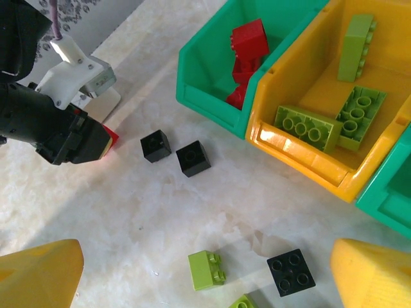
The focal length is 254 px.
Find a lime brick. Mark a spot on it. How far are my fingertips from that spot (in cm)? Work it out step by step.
Where the fingertips would meet: pixel (207, 252), depth ≈ 9.3 cm
Lime brick: pixel (206, 269), depth ≈ 23.1 cm
Ahead = object depth - fingertip depth = 23.1 - 9.3 = 13.8 cm
Right of the fingertips ≈ 0.0 cm
Down from the fingertips ≈ 6.9 cm
Total distance = sqrt(ahead^2 + right^2 + down^2) = sqrt(13.8^2 + 0.0^2 + 6.9^2) = 15.4 cm
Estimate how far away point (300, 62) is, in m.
0.259
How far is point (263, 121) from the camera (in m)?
0.265
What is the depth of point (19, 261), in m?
0.072
